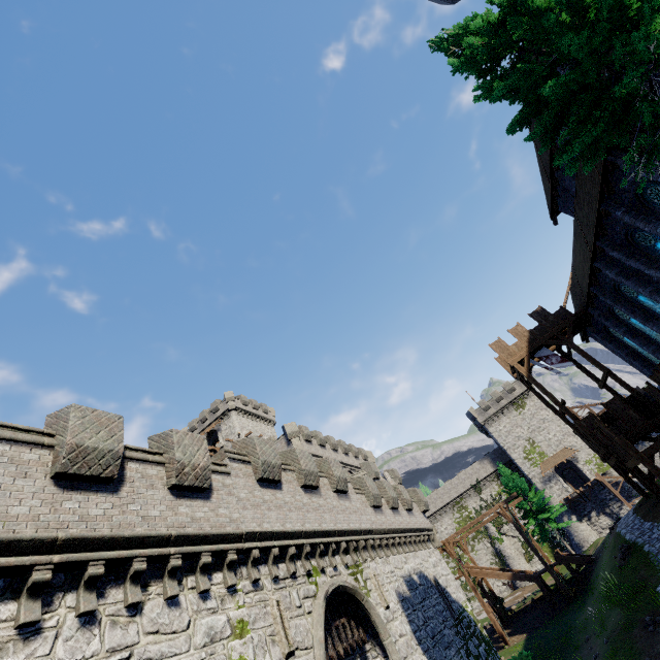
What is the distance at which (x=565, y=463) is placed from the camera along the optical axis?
161 feet

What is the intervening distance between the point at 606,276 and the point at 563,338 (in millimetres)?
5668

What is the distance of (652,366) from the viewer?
938 inches

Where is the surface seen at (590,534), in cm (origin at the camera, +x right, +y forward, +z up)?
(3432, 4350, -2698)

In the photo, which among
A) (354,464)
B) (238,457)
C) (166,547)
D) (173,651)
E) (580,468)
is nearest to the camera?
(173,651)

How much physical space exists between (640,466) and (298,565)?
5615cm

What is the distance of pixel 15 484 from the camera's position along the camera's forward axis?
6.85 m

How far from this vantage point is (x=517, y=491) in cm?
3625

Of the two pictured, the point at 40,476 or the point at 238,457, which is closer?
the point at 40,476

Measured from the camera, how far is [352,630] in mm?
13539

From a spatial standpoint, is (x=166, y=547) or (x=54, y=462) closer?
(x=54, y=462)

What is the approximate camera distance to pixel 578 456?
4794cm

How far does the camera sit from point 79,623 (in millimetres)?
6590

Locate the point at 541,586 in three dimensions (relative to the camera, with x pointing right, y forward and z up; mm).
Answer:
(17399, 27094, -21040)

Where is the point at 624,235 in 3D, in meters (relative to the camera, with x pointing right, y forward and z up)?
(15.43, 17.30, 4.95)

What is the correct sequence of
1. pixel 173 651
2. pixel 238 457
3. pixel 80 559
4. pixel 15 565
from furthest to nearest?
pixel 238 457
pixel 173 651
pixel 80 559
pixel 15 565

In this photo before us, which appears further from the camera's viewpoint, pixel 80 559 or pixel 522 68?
pixel 522 68

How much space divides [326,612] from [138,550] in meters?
8.78

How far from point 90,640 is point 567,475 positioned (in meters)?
66.5

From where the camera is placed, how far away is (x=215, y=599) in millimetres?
9094

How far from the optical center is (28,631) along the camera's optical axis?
597 cm

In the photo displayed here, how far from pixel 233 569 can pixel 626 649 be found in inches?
567

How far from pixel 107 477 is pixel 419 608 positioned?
1781 centimetres
